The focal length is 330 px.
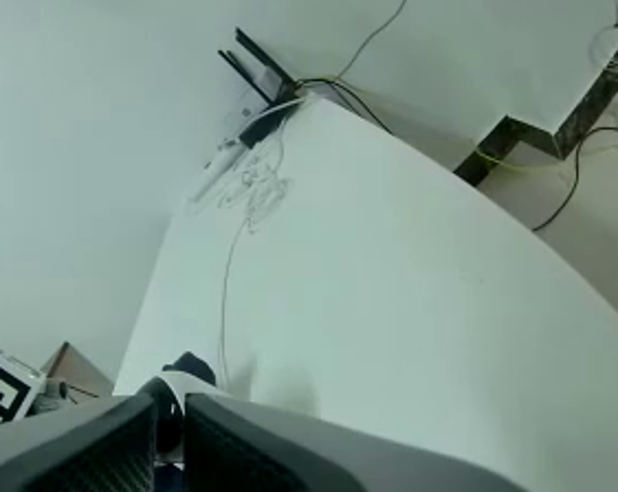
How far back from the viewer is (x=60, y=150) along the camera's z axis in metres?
0.868

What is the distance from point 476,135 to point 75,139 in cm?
132.6

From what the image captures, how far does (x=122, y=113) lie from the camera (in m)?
0.878

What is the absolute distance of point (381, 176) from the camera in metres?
0.376

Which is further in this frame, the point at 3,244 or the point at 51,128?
the point at 3,244

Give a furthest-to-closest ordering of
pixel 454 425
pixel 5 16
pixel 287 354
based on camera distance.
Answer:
pixel 5 16 > pixel 287 354 > pixel 454 425

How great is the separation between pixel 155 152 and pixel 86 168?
0.253m

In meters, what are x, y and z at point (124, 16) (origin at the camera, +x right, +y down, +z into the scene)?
(-0.478, -0.680, 0.738)

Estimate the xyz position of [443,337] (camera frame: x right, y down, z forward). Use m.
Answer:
(0.087, 0.057, 0.220)

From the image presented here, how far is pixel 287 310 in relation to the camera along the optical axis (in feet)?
1.145

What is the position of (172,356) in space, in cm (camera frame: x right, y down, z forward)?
(-18.7, 16.5, 44.1)

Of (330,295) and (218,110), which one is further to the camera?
(218,110)

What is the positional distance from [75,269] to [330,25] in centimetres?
126.0

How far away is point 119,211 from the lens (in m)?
1.037

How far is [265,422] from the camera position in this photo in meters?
0.084

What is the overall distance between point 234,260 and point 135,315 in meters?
1.015

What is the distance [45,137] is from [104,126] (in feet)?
0.739

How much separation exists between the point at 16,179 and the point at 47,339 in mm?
844

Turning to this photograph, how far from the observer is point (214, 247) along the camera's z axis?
600mm

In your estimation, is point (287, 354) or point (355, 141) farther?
point (355, 141)

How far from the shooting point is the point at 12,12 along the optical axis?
60.5 cm

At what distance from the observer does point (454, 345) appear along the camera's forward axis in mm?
211

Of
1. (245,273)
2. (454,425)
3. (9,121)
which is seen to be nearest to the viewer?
(454,425)
